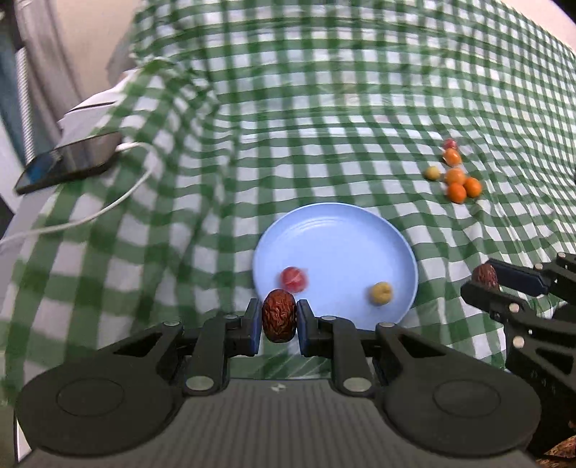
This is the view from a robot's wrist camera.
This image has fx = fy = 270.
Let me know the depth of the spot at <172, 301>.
25.5 cm
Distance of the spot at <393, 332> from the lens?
8.7 cm
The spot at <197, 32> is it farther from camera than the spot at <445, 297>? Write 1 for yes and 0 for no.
1
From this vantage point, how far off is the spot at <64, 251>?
18.3 cm
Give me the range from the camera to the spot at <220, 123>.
53.1 cm
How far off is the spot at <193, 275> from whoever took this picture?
30.4 cm
